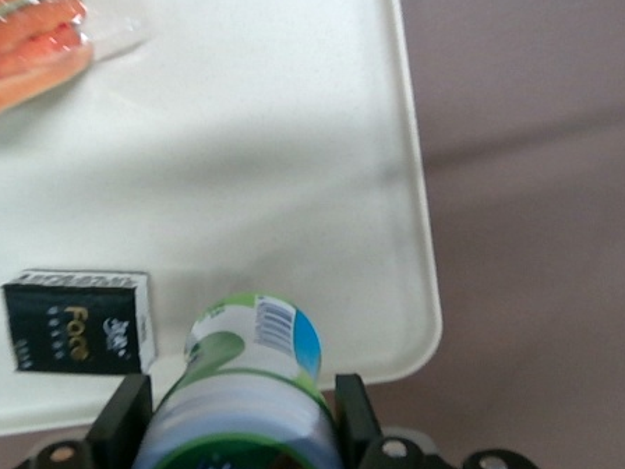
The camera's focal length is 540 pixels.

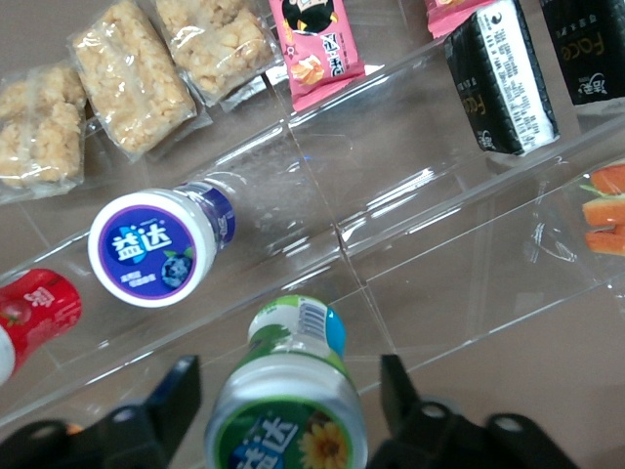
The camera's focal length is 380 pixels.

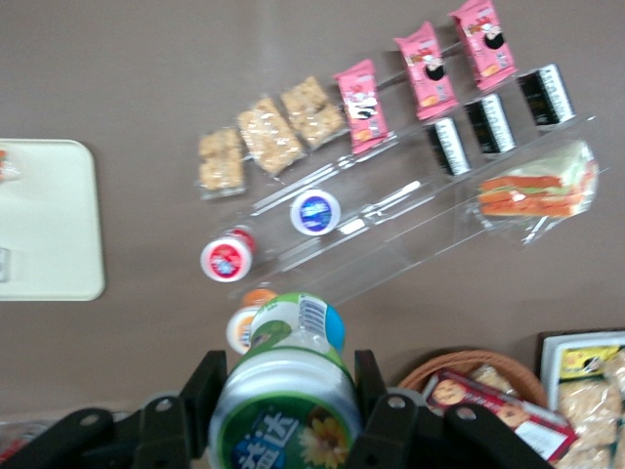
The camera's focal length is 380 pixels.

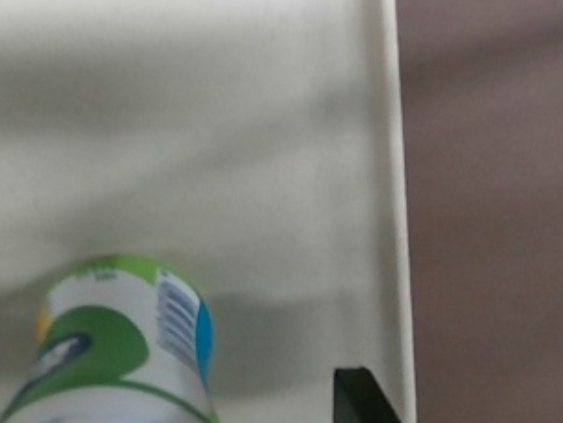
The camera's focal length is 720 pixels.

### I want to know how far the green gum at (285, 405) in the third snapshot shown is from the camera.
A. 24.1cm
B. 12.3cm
B

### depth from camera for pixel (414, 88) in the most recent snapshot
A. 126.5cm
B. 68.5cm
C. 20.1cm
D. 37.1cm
C

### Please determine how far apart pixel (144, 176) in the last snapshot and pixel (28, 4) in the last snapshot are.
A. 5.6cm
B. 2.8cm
A

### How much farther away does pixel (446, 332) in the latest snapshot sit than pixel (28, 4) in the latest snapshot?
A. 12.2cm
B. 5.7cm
B

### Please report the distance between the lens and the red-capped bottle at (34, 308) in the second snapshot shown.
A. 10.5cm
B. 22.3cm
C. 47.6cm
B

